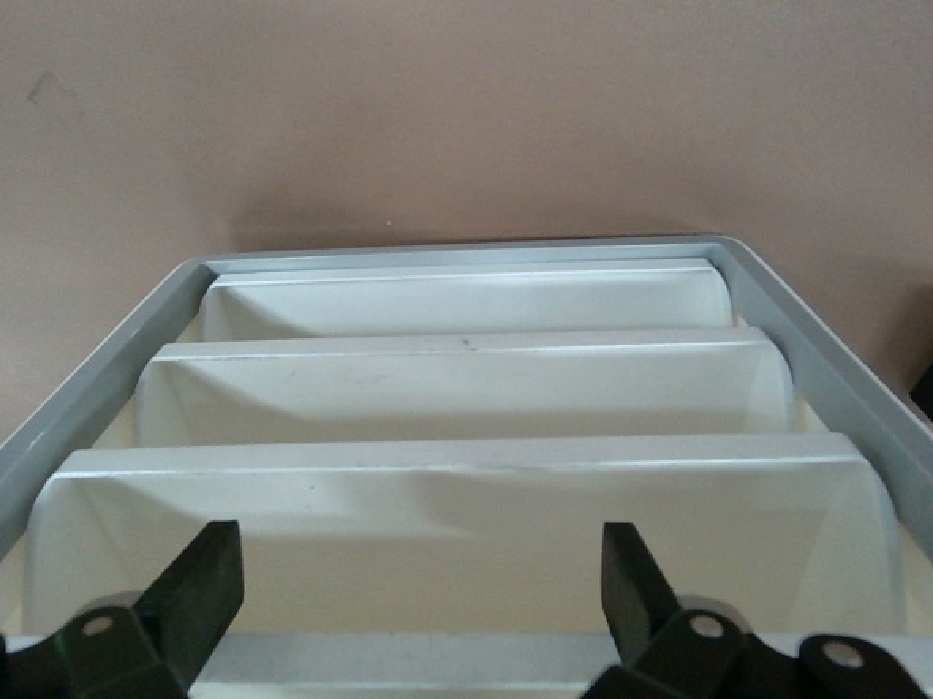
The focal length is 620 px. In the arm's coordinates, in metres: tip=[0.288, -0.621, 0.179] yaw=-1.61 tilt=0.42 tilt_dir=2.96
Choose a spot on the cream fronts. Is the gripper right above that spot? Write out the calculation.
Cream fronts: pixel (456, 486)
Going straight down, the gripper lands at: (421, 557)
Gap right in the image ~ 0.007 m
Gap up in the image ~ 0.001 m
Image right, in the arm's axes = (cos(yaw), sin(yaw)) = (cos(-1.61), sin(-1.61)) = (-0.039, -0.999)
Image up, in the arm's axes = (-sin(yaw), cos(yaw)) = (0.999, -0.039)
Move = gap right * image right + gap up * image up = 0.007 * (-0.039, -0.999) + 0.001 * (0.999, -0.039) = (0.001, -0.007) m
Target = tip + move = (0.288, -0.621) + (0.001, -0.007) = (0.289, -0.628) m
Length of the move = sqrt(0.001**2 + (-0.007)**2) = 0.007 m
Lined up (within 0.02 m)? 0.007 < 0.02, so yes
